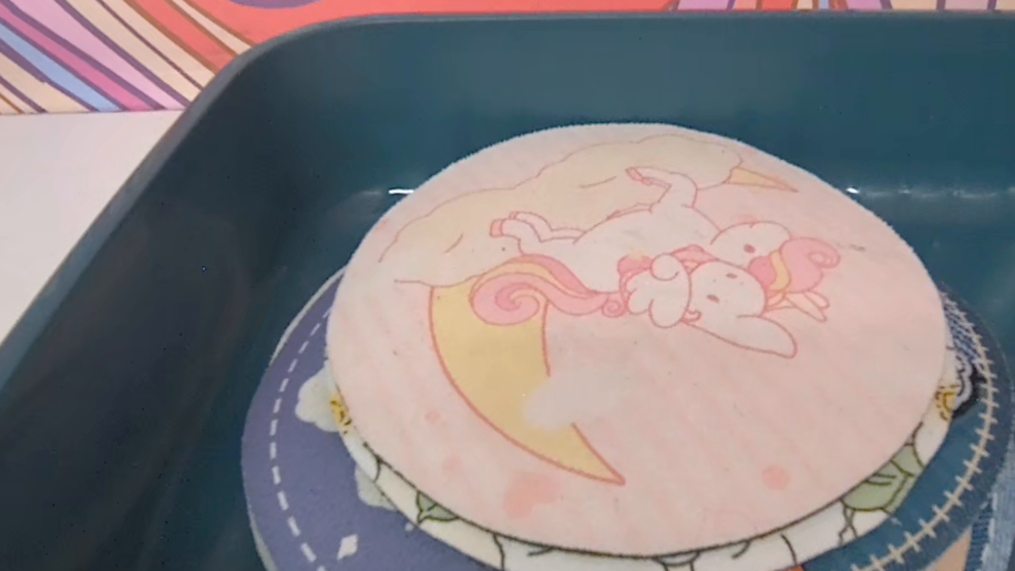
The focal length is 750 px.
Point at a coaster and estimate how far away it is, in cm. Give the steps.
Location: (638, 335)
Opposite edges: (346, 272), (923, 412)
Apparent span = √((923 − 346)² + (412 − 272)²) = 594 px
Actual span ≈ 16.6 cm
Depth = focal length × actual span ÷ apparent span = 750 × 16.6 ÷ 594 = 21.0 cm
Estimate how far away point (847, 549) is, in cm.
16.5
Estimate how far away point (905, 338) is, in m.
0.20
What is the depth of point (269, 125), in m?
0.26
